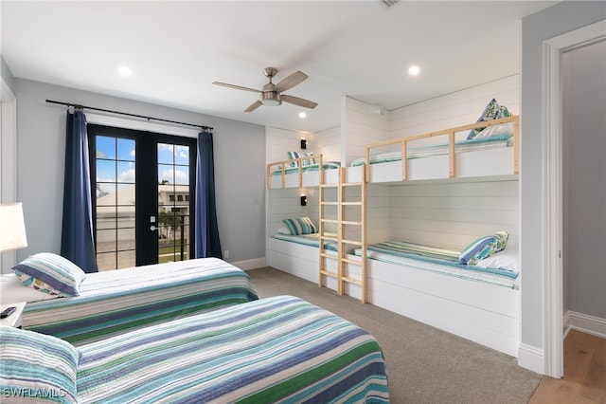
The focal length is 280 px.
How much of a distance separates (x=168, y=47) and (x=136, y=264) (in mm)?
3027

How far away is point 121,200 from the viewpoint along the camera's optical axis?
402 cm

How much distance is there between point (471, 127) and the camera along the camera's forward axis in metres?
2.59

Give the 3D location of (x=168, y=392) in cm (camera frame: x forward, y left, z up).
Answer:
(102, 50, -70)

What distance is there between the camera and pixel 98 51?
2.68m

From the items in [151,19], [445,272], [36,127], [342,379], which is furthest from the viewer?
[36,127]

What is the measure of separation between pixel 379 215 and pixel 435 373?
8.35ft

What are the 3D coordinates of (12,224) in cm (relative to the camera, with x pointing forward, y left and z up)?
(160, 167, -13)

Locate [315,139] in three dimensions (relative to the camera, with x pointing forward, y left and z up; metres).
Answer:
(5.99, -0.28, 1.34)

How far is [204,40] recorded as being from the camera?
250cm

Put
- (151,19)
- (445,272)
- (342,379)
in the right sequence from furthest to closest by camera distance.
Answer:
1. (445,272)
2. (151,19)
3. (342,379)

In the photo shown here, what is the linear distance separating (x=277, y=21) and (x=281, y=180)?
2.99 meters

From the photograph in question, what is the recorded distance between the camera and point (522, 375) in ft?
6.70

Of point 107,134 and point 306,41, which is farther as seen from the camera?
point 107,134

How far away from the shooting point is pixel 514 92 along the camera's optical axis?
3178 millimetres

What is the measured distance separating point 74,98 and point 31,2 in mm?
1842

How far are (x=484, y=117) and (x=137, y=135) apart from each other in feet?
14.6

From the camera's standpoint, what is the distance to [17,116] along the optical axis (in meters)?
3.22

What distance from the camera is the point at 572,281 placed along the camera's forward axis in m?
2.78

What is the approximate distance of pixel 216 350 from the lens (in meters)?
1.30

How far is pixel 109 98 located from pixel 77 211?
5.26 ft

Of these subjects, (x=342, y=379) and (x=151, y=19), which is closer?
(x=342, y=379)

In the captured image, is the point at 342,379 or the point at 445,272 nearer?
the point at 342,379
